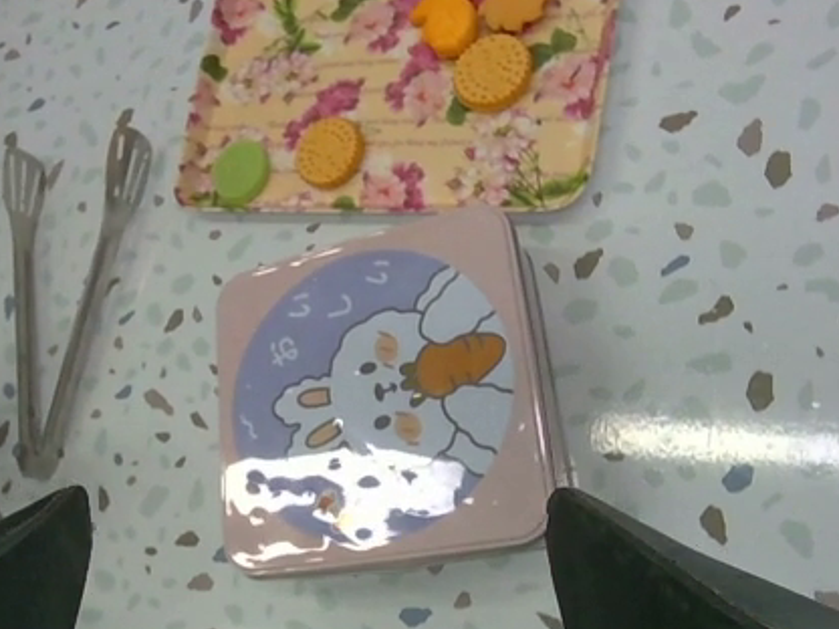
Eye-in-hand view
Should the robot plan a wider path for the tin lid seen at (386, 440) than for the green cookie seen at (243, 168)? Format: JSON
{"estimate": "yes"}

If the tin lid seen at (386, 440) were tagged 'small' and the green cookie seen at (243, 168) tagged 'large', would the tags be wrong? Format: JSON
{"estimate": "yes"}

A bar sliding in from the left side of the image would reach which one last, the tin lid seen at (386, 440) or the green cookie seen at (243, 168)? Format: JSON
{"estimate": "the tin lid"}

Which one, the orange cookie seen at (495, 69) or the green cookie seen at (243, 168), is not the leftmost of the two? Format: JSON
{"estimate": "the orange cookie"}

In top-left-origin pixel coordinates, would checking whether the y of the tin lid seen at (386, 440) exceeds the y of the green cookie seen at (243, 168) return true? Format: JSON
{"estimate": "yes"}

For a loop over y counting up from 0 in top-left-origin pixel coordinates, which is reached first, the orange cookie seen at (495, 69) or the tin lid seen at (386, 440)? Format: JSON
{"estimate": "the orange cookie"}

